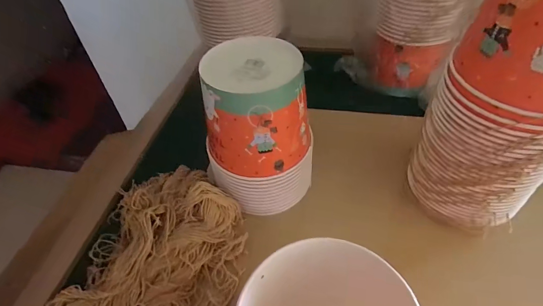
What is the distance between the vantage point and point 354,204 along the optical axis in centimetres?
64.0

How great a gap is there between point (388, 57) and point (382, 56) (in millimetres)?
12

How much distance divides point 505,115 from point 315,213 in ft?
1.248

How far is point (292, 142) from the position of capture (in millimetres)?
432

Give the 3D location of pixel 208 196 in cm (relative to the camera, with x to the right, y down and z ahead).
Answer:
(-8.9, 6.1, 45.9)

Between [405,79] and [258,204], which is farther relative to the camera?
[405,79]

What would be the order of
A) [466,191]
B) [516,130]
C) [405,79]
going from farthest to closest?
[405,79] → [466,191] → [516,130]

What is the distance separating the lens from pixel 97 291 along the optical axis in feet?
1.326

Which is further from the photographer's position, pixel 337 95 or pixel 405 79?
pixel 337 95

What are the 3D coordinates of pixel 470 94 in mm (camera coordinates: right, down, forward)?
(223, -66, 365)

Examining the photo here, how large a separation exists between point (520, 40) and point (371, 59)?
402mm

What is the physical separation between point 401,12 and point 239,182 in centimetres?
41.5

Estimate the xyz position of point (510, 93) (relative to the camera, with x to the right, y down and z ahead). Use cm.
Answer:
(24.2, -6.0, 32.9)

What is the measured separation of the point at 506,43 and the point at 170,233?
1.463 ft

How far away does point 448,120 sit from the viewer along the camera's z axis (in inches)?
15.93

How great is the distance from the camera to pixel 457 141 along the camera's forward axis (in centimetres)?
40.6

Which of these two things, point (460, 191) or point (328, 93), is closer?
point (460, 191)

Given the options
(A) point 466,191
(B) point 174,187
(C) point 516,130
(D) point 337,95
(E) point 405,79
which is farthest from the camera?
(D) point 337,95

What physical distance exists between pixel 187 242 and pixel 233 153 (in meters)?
0.138

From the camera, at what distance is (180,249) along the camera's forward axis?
0.439 meters

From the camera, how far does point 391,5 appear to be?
579 millimetres

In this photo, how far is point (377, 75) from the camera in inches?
27.49

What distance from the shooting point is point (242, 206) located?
488 mm
